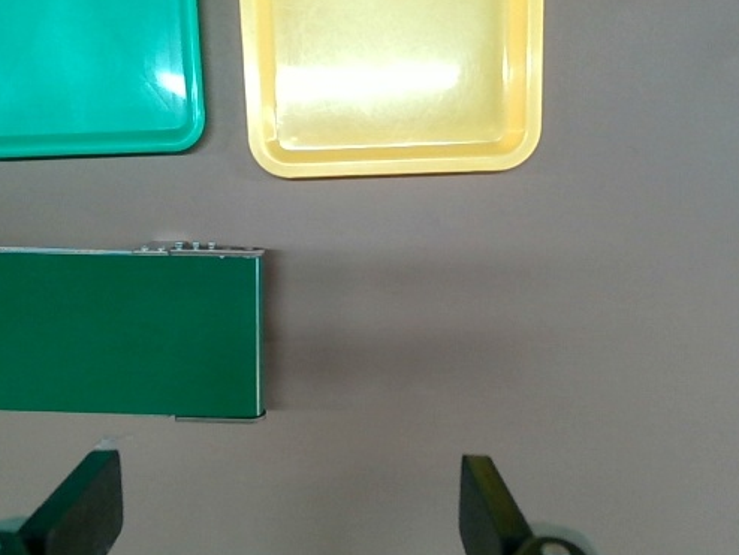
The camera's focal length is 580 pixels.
Along the camera's viewing axis, the point at (322,382) is 59.4 centimeters out.
The 3D distance between the point at (12,190) and the point at (109,470) comes to 51.5 centimeters.
Comparing how far the point at (165,121) and the point at (109,470) are from the camera, the nearer is the point at (109,470).
The point at (298,253) and the point at (165,121) sit about 17.9 centimeters from each other.
The camera sees the point at (370,398) at a depth of 59.9 centimeters.
In this image, the depth of the point at (298,253) is roughly 56.6 centimeters.
